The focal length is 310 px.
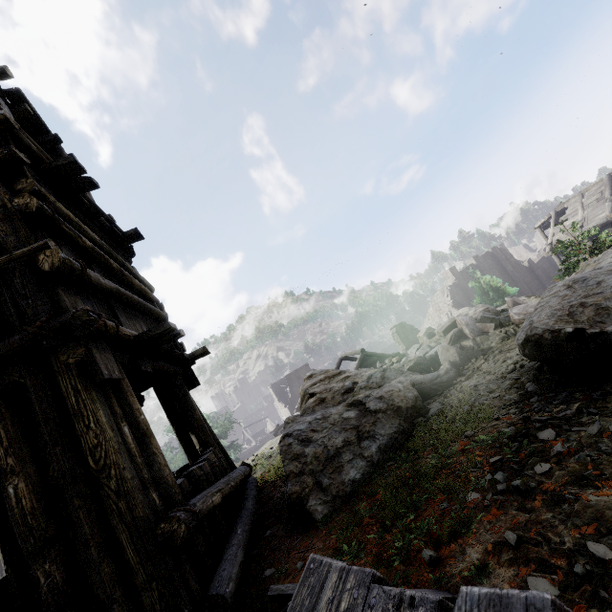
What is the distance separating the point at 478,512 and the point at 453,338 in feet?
17.2

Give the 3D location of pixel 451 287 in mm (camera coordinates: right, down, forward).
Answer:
(17767, -2272, 37281)

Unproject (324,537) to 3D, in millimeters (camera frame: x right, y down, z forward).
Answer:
(183, 2270, 2996)

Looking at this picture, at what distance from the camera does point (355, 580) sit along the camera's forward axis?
1.16 metres

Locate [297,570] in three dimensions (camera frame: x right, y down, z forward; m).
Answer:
(-0.07, 2.36, 2.73)

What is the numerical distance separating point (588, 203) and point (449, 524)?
3545 centimetres

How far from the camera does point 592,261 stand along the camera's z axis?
17.1 feet

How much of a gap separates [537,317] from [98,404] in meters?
4.52

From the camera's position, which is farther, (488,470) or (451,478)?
(451,478)

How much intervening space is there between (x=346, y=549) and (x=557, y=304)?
3319 mm

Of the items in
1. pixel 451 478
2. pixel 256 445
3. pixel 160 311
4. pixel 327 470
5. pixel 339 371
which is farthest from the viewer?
pixel 256 445

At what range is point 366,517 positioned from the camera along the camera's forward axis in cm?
292

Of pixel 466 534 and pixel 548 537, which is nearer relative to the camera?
pixel 548 537

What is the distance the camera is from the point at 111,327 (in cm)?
313

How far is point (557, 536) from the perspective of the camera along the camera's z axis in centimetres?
169

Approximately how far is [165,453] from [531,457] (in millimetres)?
36780

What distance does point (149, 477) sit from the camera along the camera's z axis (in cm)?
286

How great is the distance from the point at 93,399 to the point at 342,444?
3.02 meters

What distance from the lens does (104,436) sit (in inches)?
104

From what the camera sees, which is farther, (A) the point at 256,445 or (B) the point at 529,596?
(A) the point at 256,445

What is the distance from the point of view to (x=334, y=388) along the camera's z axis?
5.96 meters

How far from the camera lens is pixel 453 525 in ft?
7.04

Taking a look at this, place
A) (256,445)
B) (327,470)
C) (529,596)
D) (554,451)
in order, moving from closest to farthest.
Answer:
1. (529,596)
2. (554,451)
3. (327,470)
4. (256,445)
